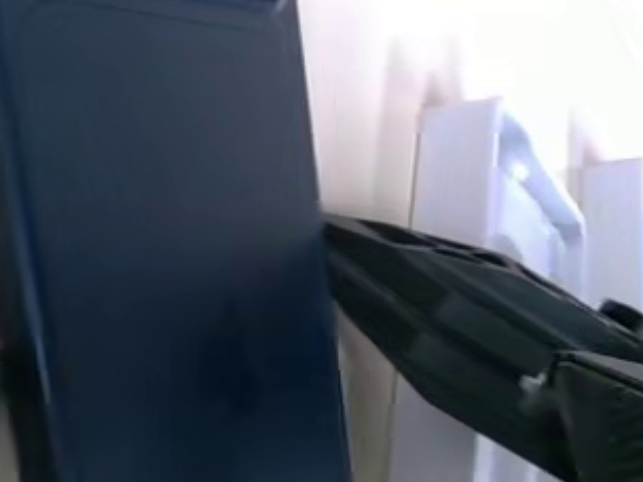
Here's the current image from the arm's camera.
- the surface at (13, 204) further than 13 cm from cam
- No.
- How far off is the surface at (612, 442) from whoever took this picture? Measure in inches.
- 3.6 in from the camera.
